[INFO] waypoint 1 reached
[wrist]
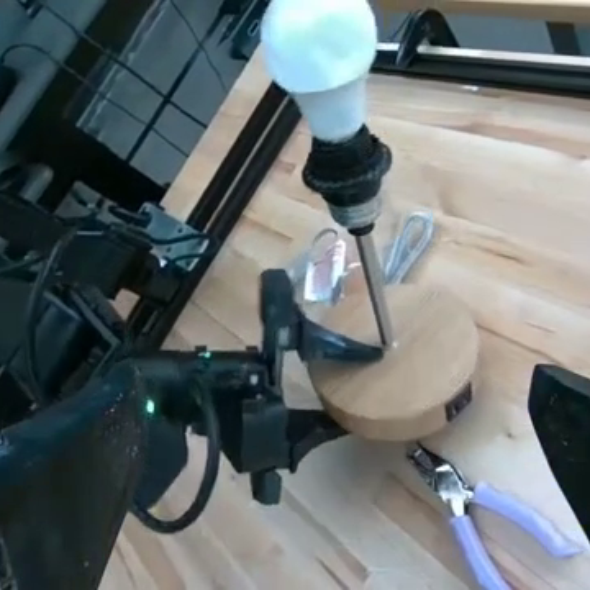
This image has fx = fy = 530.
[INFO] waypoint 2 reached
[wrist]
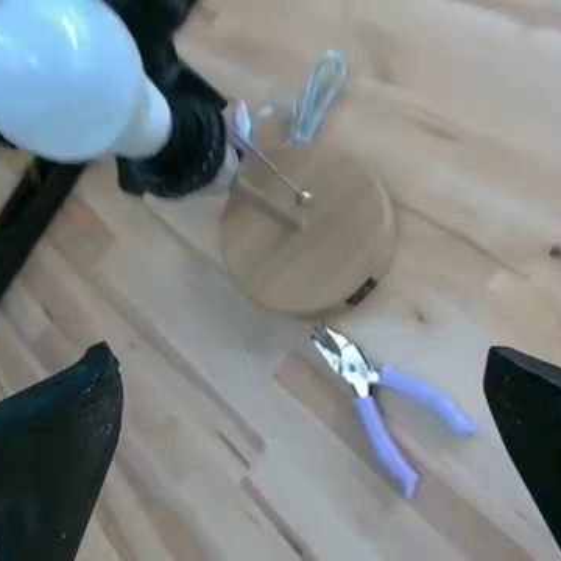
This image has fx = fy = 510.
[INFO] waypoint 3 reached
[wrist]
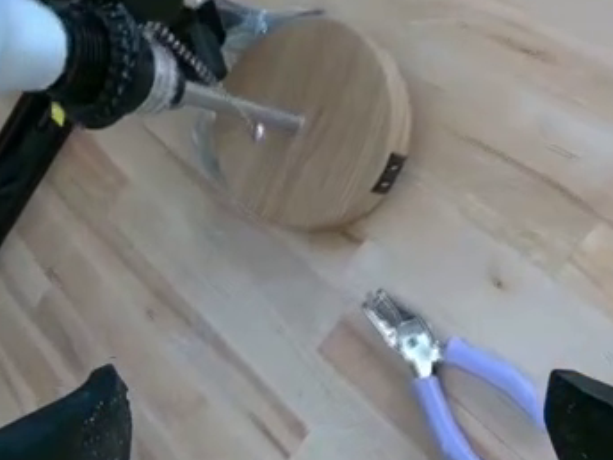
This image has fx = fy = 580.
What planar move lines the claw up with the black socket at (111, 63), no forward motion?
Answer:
Left by 3.9 inches; up by 2.5 inches.
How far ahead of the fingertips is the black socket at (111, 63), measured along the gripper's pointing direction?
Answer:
About 8.1 inches.
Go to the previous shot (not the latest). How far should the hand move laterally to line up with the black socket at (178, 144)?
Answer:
Left by 2.5 inches.
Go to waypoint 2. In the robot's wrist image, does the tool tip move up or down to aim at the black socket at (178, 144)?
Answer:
Up.
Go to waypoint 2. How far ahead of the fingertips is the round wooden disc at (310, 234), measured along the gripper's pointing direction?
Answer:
About 11.6 inches.
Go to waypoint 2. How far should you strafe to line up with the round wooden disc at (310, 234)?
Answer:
Right by 1.1 inches.
